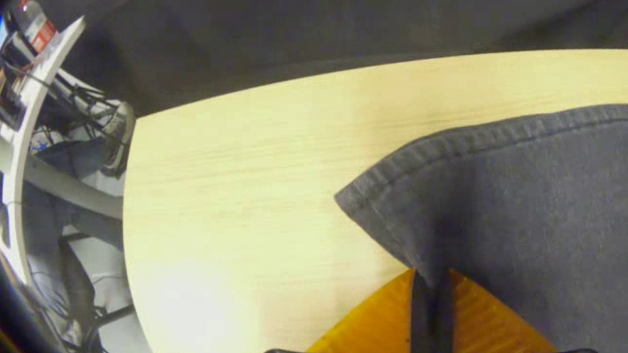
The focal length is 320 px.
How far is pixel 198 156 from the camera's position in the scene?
0.223m

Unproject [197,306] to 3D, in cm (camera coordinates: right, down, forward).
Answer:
(-9.1, 10.1, 18.9)

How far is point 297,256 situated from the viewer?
17.3 centimetres

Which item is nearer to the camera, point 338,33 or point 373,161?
point 373,161

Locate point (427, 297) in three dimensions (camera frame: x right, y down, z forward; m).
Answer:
(0.042, 0.059, 0.113)

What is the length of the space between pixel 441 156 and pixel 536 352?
0.410 ft

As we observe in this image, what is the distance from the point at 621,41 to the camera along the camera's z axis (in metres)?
0.481

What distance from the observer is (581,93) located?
13.5cm

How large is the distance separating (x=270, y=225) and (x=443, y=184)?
0.105m

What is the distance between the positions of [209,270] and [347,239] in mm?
101

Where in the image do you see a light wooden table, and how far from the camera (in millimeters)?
(263, 182), 195 millimeters

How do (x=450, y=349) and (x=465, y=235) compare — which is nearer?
(x=450, y=349)

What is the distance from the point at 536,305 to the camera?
117 mm

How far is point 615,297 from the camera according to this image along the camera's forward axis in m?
0.097

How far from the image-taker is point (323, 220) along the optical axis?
17.3cm

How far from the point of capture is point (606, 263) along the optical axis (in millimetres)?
107

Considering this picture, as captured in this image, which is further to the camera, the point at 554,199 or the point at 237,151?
the point at 237,151

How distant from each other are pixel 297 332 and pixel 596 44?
3.471 feet
